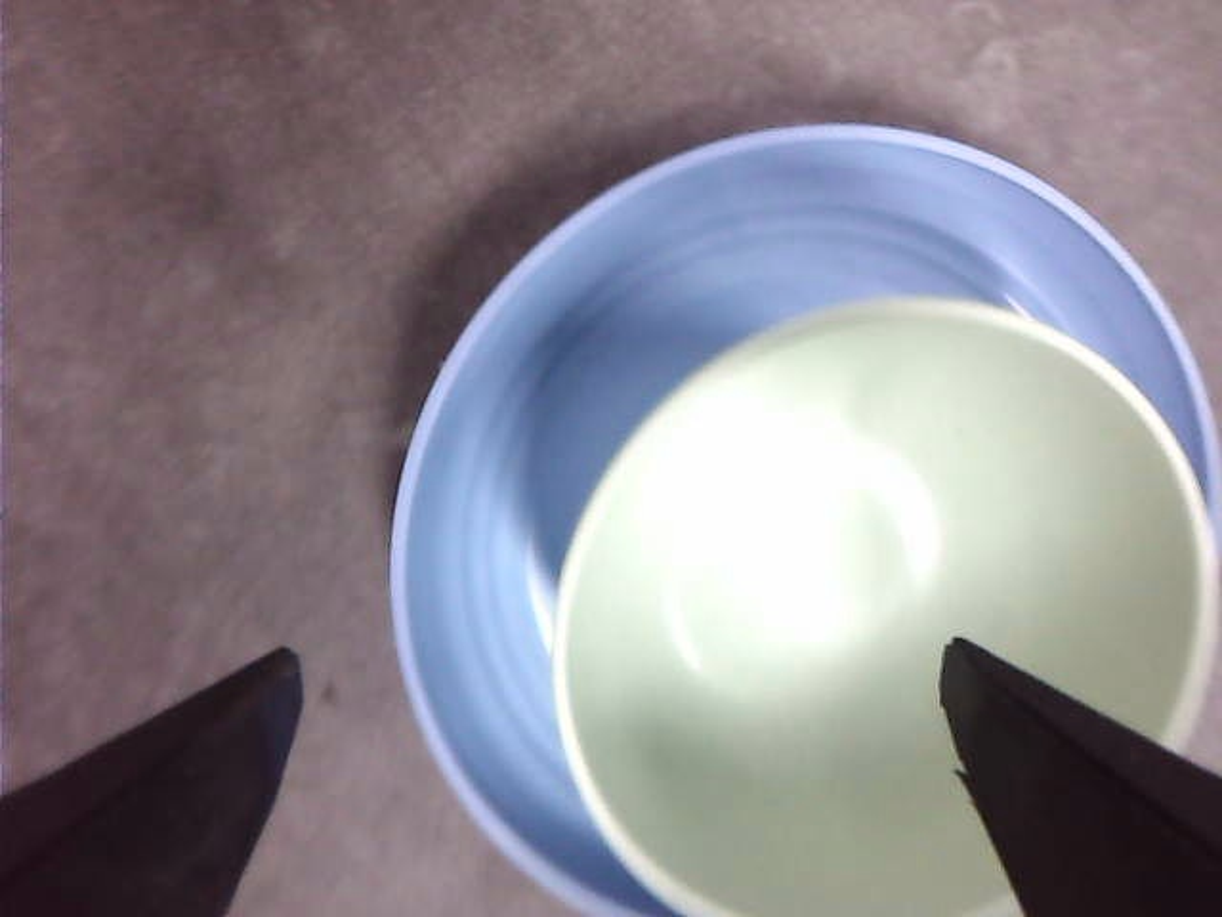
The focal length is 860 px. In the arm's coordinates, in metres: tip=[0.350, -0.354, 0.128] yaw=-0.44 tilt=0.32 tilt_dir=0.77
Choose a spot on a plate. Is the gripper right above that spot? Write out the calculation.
Plate: pixel (497, 497)
Where the gripper would land: (601, 594)
Gap right in the picture ≈ -0.022 m
Gap up in the picture ≈ 0.016 m
Picture right, in the arm's axes = (cos(yaw), sin(yaw)) = (cos(-0.44), sin(-0.44)) = (0.905, -0.426)
Picture up, in the arm's axes = (-sin(yaw), cos(yaw)) = (0.426, 0.905)
Move = gap right × picture right + gap up × picture up = -0.022 × (0.905, -0.426) + 0.016 × (0.426, 0.905) = (-0.013, 0.024) m
New position = tip + move = (0.350, -0.354) + (-0.013, 0.024) = (0.337, -0.330) m
Length of the move = √((-0.013)² + 0.024²) = 0.027 m
Lined up (within 0.02 m)? 0.027 ≥ 0.02, so no
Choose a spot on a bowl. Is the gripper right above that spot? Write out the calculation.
Bowl: pixel (871, 612)
Where the gripper would land: (601, 594)
Gap right in the picture ≈ 0.073 m
Gap up in the picture ≈ -0.016 m
Picture right, in the arm's axes = (cos(yaw), sin(yaw)) = (cos(-0.44), sin(-0.44)) = (0.905, -0.426)
Picture up, in the arm's axes = (-sin(yaw), cos(yaw)) = (0.426, 0.905)
Move = gap right × picture right + gap up × picture up = 0.073 × (0.905, -0.426) + (-0.016) × (0.426, 0.905) = (0.059, -0.046) m
New position = tip + move = (0.350, -0.354) + (0.059, -0.046) = (0.409, -0.400) m
Length of the move = √(0.059² + (-0.046)²) = 0.075 m
Lined up (within 0.02 m)? 0.075 ≥ 0.02, so no
